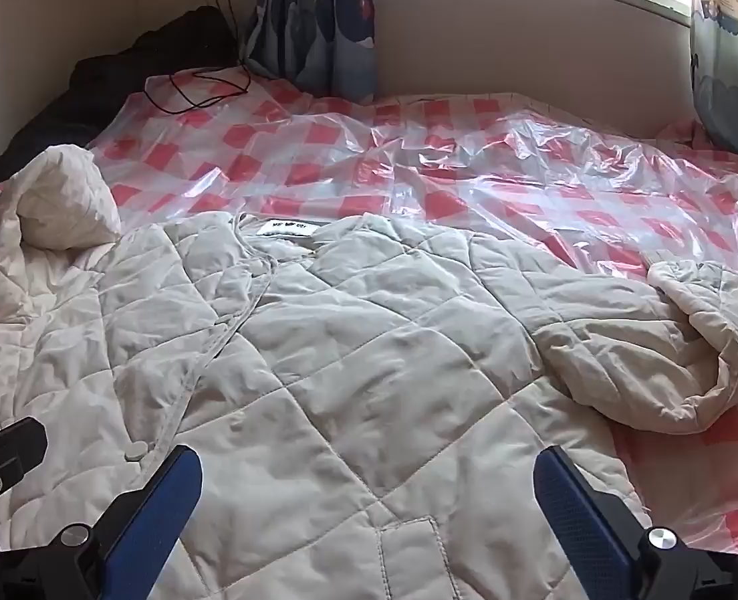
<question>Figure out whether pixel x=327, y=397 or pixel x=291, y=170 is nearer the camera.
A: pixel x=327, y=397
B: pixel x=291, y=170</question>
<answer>A</answer>
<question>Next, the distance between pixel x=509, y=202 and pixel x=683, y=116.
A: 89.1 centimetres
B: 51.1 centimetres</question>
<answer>A</answer>
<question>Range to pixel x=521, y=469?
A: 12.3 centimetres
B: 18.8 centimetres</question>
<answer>B</answer>
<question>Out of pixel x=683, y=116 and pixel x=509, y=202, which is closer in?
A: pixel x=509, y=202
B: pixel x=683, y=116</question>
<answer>A</answer>
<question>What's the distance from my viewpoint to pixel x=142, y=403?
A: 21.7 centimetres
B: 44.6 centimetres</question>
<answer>A</answer>
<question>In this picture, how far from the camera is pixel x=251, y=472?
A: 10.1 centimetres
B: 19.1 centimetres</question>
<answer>B</answer>
